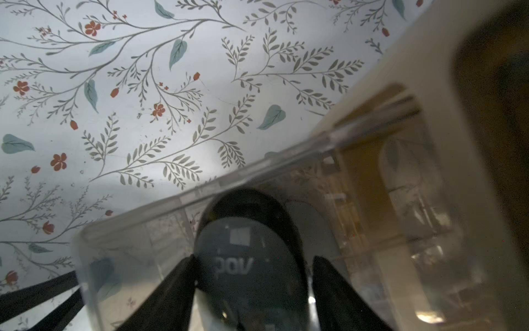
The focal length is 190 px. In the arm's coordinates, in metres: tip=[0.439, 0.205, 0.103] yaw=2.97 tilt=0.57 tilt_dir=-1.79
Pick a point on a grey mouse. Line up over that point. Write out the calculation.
Grey mouse: pixel (245, 229)
Going straight down, the gripper lands at: (257, 268)
Error right in the image: about -0.006 m
Error up in the image: about 0.021 m
Image right, in the arm's axes = (cos(yaw), sin(yaw)) = (cos(2.97), sin(2.97)) = (-0.985, 0.171)
Image up, in the arm's axes = (-sin(yaw), cos(yaw)) = (-0.171, -0.985)
Move = error right * image right + error up * image up = -0.006 * (-0.985, 0.171) + 0.021 * (-0.171, -0.985) = (0.002, -0.022) m
New position = tip + move = (0.439, 0.205) + (0.002, -0.022) = (0.441, 0.183) m
Distance to move = sqrt(0.002^2 + (-0.022)^2) = 0.022 m
Lined up before moving (within 0.02 m)? 0.022 >= 0.02, so no
